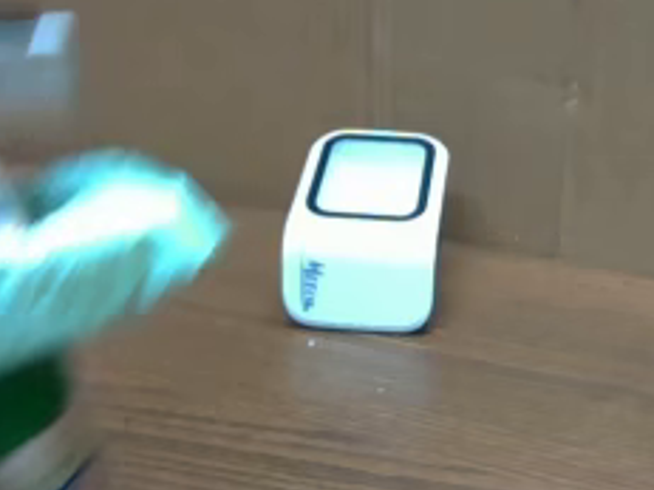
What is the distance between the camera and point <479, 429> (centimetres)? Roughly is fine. 45 cm.
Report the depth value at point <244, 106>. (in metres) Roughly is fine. 0.73 m.
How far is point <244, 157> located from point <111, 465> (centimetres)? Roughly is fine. 36 cm.
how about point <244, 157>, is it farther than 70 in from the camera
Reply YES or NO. NO.
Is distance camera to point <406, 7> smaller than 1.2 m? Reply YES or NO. YES.
